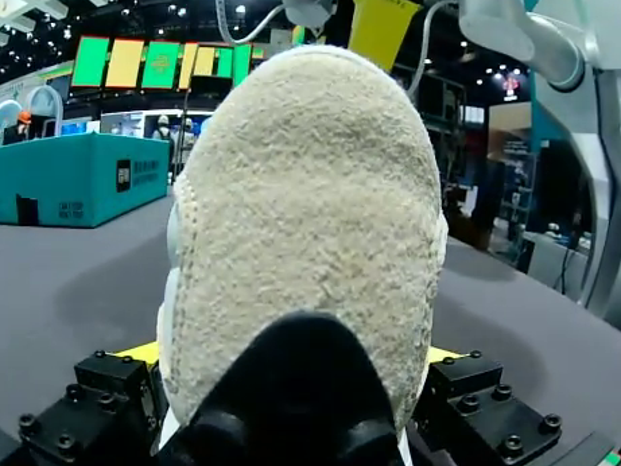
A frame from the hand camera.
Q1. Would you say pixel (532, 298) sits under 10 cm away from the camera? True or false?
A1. false

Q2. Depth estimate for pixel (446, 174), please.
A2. 261.0 cm

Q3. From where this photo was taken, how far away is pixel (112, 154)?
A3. 35.9 cm

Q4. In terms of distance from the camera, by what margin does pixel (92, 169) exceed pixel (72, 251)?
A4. 7.2 cm

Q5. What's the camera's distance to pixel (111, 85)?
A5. 409.5 cm

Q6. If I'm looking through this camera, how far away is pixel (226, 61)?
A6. 245.0 cm

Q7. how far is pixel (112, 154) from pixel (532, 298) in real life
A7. 60.6 cm

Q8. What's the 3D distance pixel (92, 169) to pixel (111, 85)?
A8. 599.6 cm

